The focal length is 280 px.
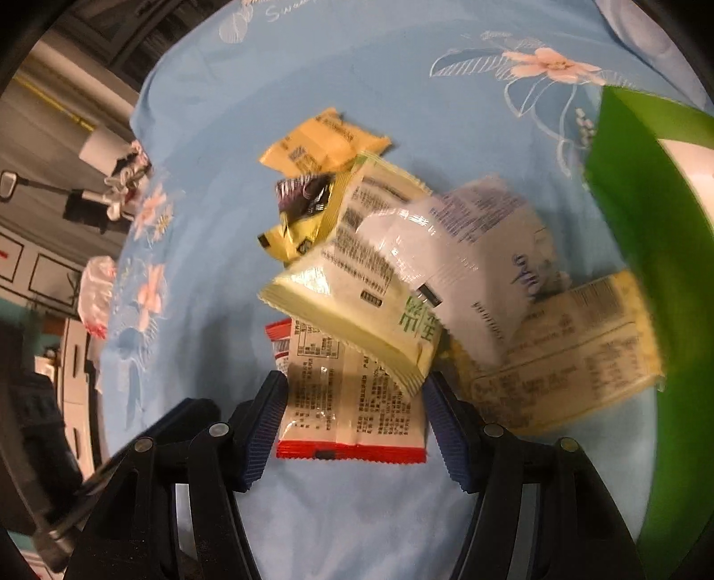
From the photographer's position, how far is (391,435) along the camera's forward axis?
0.366 feet

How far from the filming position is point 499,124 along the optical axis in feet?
0.483

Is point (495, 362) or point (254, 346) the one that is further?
point (254, 346)

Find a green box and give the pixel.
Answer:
(647, 267)

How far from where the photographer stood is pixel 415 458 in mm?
110

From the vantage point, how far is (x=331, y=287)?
0.327 feet

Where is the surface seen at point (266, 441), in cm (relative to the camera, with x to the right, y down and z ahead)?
(-3.1, 4.7, 8.4)

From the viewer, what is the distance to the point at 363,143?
6.55 inches

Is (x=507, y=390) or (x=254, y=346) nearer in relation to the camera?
(x=507, y=390)

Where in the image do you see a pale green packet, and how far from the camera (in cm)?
[357,294], 10.1 cm

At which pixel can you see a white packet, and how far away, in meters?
[473,258], 0.089 meters

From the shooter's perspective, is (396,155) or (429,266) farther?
(396,155)

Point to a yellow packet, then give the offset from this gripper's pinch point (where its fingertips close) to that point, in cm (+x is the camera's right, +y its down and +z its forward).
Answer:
[571, 352], offset (8.7, -1.7, -4.4)

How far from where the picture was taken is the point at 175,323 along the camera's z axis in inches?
8.98

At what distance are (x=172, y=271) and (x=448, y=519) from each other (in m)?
0.328

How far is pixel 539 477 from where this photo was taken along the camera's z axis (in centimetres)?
5.7

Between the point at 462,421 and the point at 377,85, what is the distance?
0.295 meters

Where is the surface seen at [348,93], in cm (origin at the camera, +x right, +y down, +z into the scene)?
(-0.7, -22.4, 22.8)

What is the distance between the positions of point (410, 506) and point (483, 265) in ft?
0.384

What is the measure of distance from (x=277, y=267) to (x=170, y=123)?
1.677 ft

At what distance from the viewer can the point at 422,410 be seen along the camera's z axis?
0.113 metres
